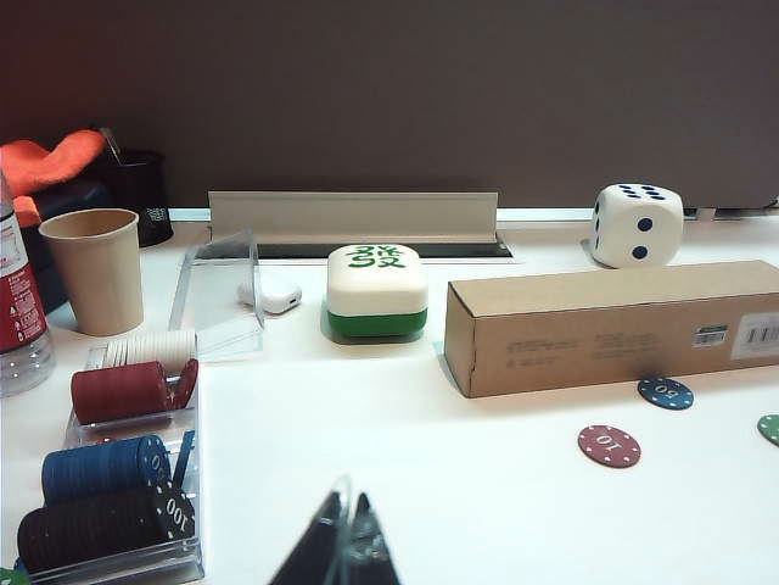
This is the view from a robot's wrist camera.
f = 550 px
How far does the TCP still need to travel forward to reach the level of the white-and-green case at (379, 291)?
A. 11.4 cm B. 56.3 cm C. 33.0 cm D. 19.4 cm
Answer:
C
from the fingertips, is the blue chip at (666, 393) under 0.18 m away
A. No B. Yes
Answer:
A
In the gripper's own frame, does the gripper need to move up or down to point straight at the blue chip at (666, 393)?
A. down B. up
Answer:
A
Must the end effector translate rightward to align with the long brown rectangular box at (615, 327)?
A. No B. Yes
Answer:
B
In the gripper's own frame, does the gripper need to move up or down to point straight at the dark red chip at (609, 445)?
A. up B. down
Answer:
B
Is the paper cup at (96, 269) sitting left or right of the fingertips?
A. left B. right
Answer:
A
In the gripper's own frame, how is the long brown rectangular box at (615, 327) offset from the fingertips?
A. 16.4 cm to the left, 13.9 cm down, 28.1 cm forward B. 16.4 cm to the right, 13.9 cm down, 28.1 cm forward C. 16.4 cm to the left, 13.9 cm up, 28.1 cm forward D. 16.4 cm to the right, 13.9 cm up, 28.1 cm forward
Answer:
B
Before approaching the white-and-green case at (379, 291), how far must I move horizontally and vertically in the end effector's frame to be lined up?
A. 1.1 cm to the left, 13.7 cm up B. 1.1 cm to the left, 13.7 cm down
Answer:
B
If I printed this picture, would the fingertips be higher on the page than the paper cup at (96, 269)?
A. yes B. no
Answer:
B
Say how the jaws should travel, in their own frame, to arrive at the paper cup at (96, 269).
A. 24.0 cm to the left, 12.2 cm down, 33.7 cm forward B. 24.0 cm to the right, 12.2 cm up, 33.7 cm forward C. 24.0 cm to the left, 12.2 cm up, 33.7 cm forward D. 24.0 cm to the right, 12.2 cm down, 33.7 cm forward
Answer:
A
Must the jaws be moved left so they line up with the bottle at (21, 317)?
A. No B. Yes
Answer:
B
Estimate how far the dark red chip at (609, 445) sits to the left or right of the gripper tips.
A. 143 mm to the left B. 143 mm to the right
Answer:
B
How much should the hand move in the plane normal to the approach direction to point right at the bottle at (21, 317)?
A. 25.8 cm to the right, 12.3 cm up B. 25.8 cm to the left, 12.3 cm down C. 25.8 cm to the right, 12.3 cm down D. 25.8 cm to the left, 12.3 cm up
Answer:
B
